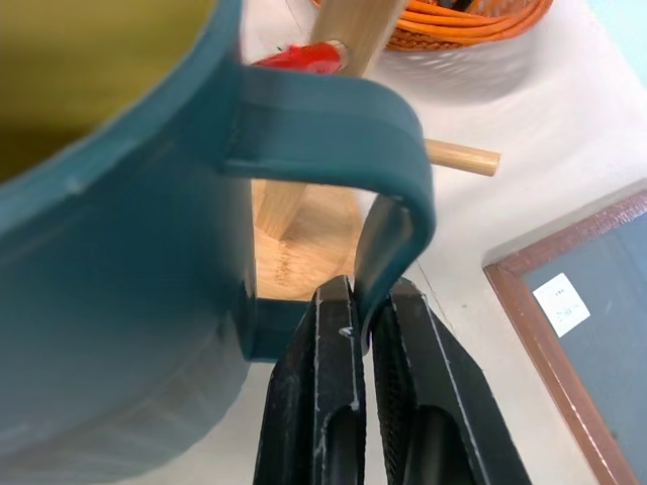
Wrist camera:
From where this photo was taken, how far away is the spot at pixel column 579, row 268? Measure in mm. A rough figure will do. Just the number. 299
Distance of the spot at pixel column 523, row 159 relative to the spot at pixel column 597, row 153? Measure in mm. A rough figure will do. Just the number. 89
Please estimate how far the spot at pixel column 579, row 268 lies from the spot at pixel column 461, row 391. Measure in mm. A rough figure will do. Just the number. 296
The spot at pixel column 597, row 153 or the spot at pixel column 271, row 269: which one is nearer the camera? spot at pixel column 271, row 269
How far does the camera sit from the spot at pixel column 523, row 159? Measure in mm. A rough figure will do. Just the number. 335
